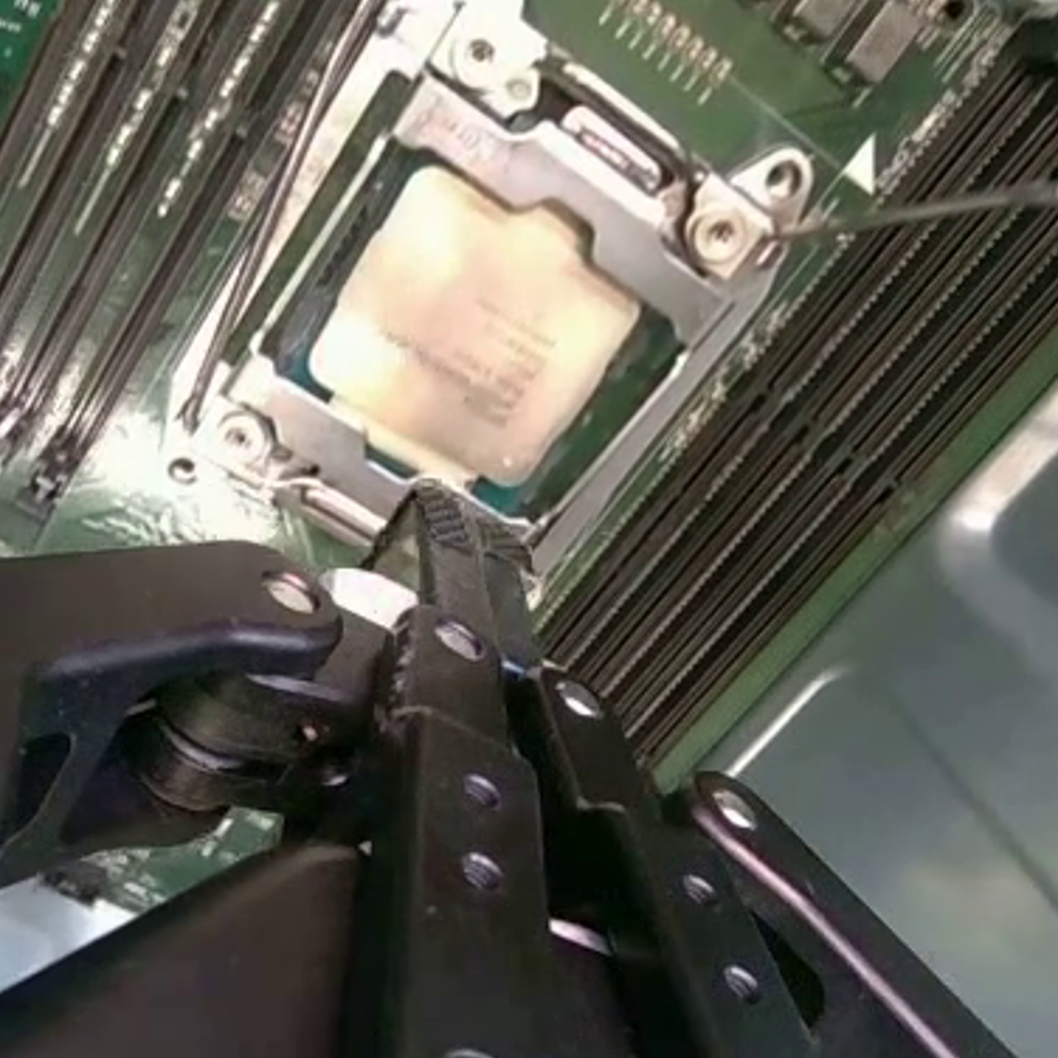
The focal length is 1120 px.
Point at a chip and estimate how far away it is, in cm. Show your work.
Location: (471, 339)
Edges: (396, 457), (547, 210)
Span in pixels = sqrt((547 - 396)^2 + (457 - 210)^2) = 289 px
True span: about 4.6 cm
Distance = focal length * true span / span in pixels = 1120 * 4.6 / 289 = 17.8 cm
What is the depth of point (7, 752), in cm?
7.5
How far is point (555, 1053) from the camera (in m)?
0.069
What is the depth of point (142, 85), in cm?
16.6
